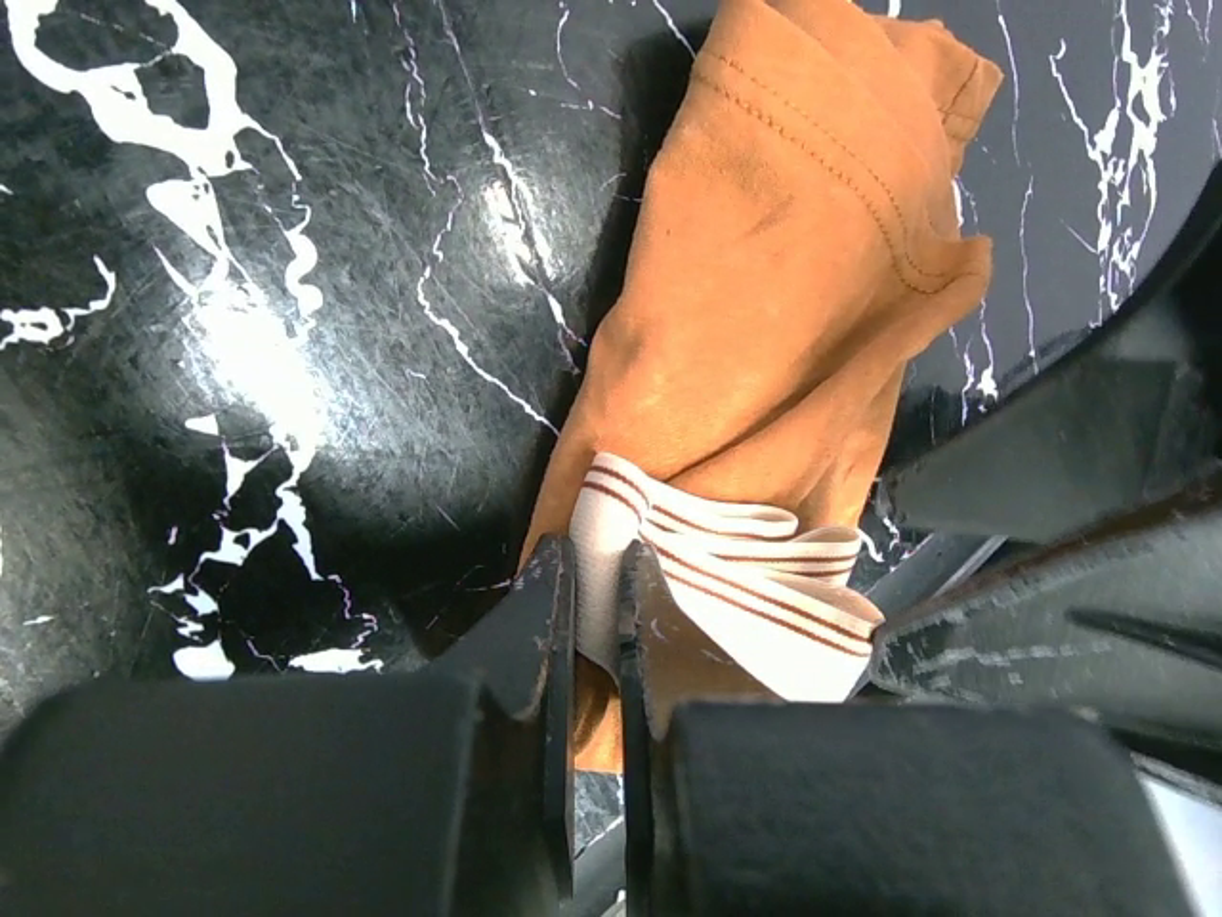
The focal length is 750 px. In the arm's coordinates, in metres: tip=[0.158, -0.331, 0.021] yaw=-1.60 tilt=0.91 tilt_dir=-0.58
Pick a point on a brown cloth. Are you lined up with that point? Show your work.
Brown cloth: at (799, 262)
Going straight down, the gripper lands at: (604, 562)
Offset right in the image ≈ 0.042 m
Offset up in the image ≈ 0.061 m
Image right, in the arm's axes = (cos(yaw), sin(yaw)) = (cos(-1.60), sin(-1.60)) = (-0.029, -1.000)
Image up, in the arm's axes = (-sin(yaw), cos(yaw)) = (1.000, -0.029)
Move = offset right · image right + offset up · image up = 0.042 · (-0.029, -1.000) + 0.061 · (1.000, -0.029) = (0.060, -0.044) m
New position = tip + move = (0.158, -0.331) + (0.060, -0.044) = (0.218, -0.375) m
Distance to move = √(0.060² + (-0.044)²) = 0.074 m
Lined up (within 0.02 m)? 0.074 ≥ 0.02, so no
